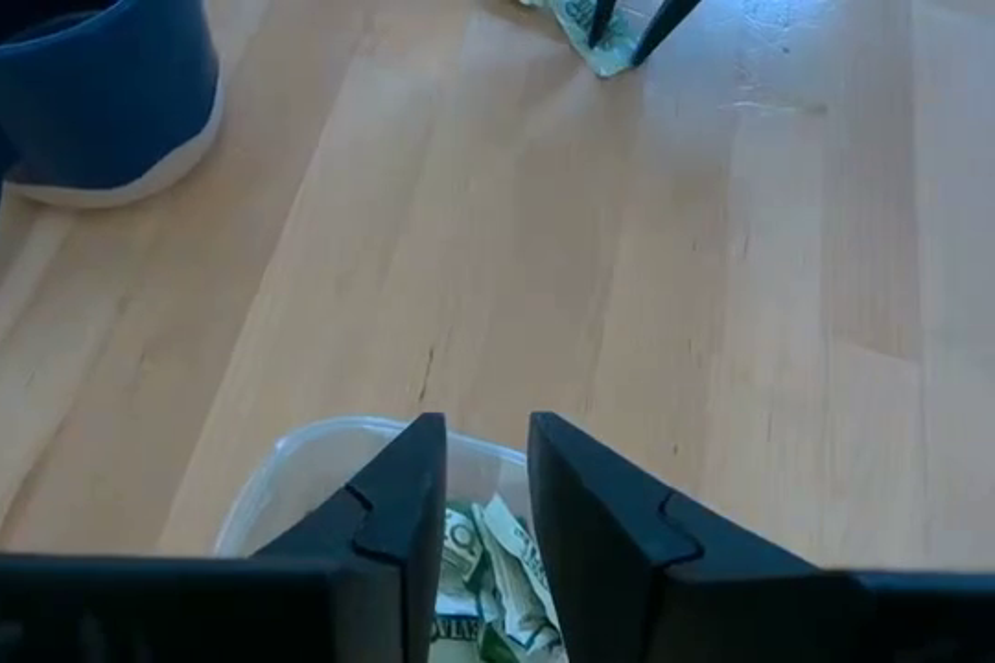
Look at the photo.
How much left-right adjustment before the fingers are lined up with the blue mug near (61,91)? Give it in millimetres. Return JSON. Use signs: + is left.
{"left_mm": 121}
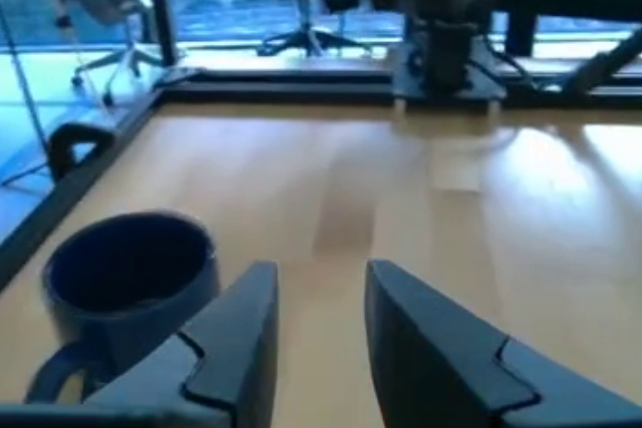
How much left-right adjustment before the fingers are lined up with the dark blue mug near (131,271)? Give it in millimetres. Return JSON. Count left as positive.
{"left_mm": 94}
